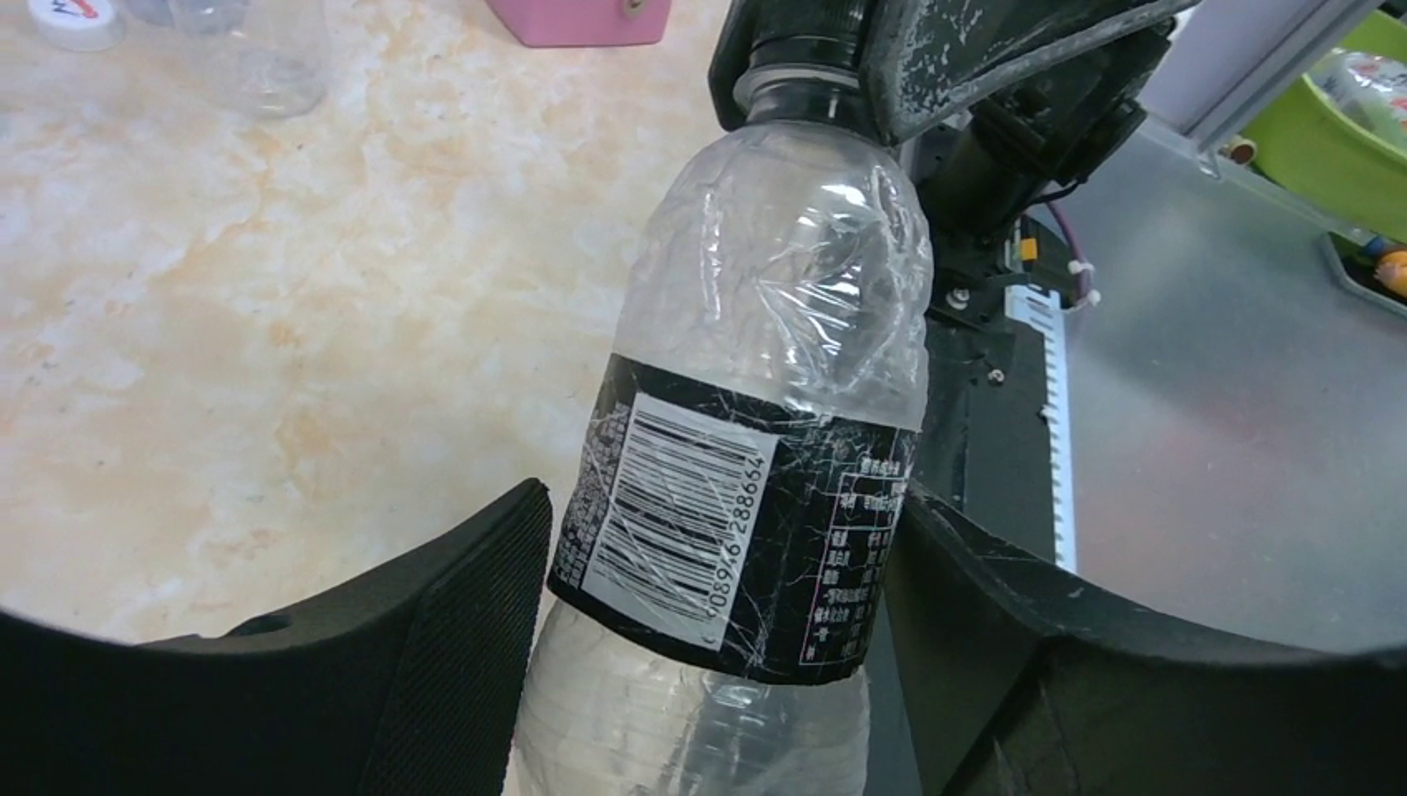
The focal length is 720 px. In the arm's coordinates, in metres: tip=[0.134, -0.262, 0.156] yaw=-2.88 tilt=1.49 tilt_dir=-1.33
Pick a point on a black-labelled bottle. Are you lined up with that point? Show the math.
Black-labelled bottle: pixel (780, 315)
Spot straight below the gripper: (715, 491)
Offset right in the image ~ -0.008 m, ignoring height (the point only appears right of the landing spot because of the viewpoint)
Offset up in the image ~ -0.001 m
Image right, in the arm's axes = (cos(yaw), sin(yaw)) = (cos(-2.88), sin(-2.88)) = (-0.966, -0.259)
Image up, in the arm's axes = (-sin(yaw), cos(yaw)) = (0.259, -0.966)
Move = offset right * image right + offset up * image up = -0.008 * (-0.966, -0.259) + (-0.001) * (0.259, -0.966) = (0.007, 0.003) m
Target = tip + move = (0.134, -0.262) + (0.007, 0.003) = (0.141, -0.259) m
Distance to move = sqrt(0.007**2 + 0.003**2) = 0.008 m
Lined up (within 0.02 m)? 0.008 < 0.02, so yes
